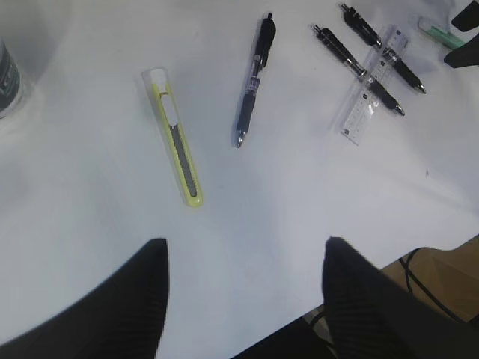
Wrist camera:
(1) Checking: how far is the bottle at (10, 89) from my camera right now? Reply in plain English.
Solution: Maybe 25.4 cm.
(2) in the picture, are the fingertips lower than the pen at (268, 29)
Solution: Yes.
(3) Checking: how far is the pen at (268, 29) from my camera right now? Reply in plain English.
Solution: Maybe 37.8 cm.
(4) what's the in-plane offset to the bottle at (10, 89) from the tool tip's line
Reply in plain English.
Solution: Correction is 16.0 cm to the left and 3.1 cm up.
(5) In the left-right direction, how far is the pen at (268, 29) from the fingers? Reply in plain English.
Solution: Maybe 2.4 cm to the right.
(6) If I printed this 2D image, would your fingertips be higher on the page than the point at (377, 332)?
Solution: Yes.
